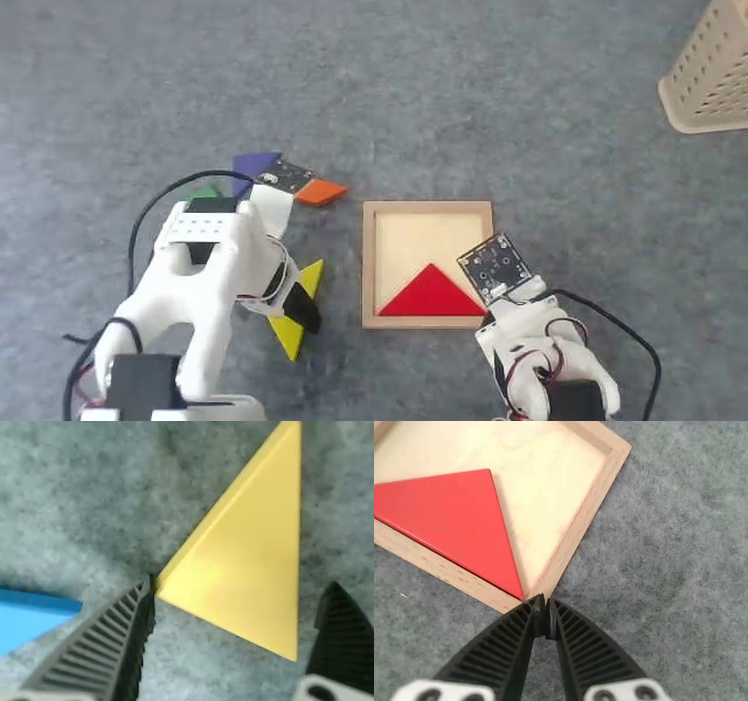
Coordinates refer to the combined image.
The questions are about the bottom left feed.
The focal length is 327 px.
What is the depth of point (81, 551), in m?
0.10
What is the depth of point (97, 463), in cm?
8.8
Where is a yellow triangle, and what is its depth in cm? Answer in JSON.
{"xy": [247, 562], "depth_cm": 10.2}
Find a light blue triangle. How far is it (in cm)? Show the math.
Location: (13, 616)
Endpoints: (7, 588), (33, 639)
Size in the image = sqrt((33 - 7)^2 + (639 - 588)^2) = 57 px
Actual size: about 1.9 cm
Depth = focal length * actual size / size in the image = 327 * 1.9 / 57 = 10.9 cm
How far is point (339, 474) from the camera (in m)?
0.10
